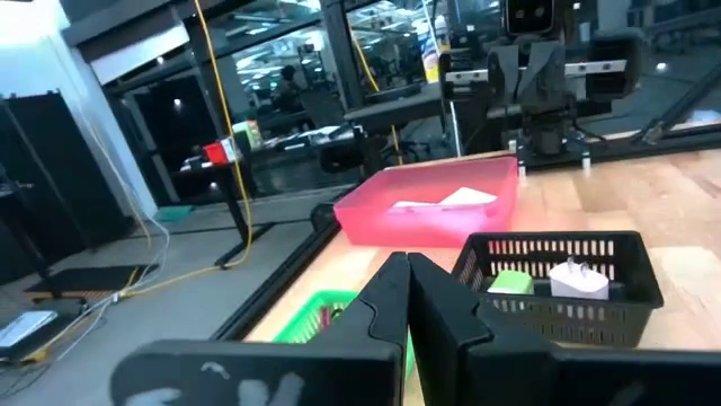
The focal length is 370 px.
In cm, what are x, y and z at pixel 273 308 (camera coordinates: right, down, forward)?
(-11.7, 13.1, 46.9)

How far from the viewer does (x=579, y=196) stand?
544 millimetres

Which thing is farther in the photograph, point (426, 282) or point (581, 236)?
point (581, 236)

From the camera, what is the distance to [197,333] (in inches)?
79.15

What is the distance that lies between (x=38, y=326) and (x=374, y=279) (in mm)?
3484

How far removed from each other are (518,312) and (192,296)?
2590 mm

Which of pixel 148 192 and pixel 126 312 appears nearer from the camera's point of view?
pixel 126 312

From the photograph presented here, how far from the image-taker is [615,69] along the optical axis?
34.3 centimetres

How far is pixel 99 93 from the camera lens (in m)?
4.18

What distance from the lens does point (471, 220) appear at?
46.4cm

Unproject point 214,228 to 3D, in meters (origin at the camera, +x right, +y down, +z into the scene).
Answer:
(-1.575, 0.227, 3.839)

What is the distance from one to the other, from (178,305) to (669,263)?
2628 millimetres

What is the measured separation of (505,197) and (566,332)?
21.1 cm

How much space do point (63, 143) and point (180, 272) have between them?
2274mm

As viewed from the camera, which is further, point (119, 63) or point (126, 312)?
point (119, 63)

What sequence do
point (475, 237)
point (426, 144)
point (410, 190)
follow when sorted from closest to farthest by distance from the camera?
point (475, 237) → point (410, 190) → point (426, 144)

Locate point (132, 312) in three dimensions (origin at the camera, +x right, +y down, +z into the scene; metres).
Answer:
(-1.591, 0.728, 2.482)

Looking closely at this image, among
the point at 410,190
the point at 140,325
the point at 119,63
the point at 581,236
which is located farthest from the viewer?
the point at 119,63

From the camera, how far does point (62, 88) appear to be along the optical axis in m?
3.85

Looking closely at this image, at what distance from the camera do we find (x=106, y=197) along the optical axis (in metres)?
4.20

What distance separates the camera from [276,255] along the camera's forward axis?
274.9cm

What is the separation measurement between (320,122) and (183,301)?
1.64 meters

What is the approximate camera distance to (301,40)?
3548mm
